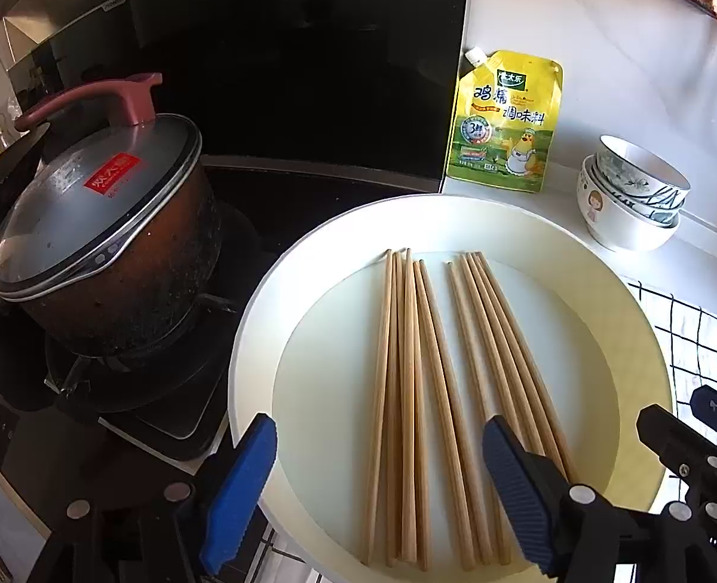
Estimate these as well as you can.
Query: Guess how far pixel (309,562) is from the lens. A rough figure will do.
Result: 13 centimetres
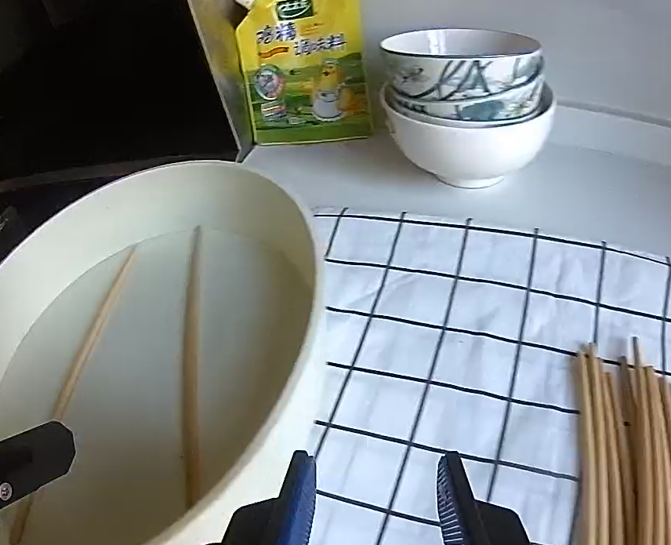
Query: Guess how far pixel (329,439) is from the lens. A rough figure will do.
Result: 25 centimetres
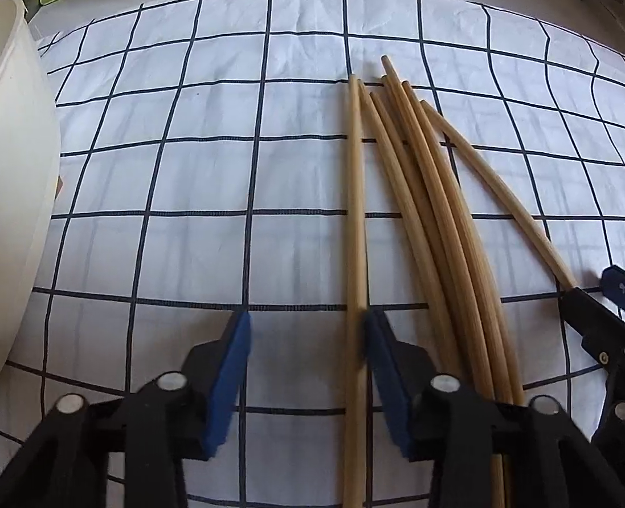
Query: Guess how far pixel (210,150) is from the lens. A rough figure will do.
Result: 15 centimetres
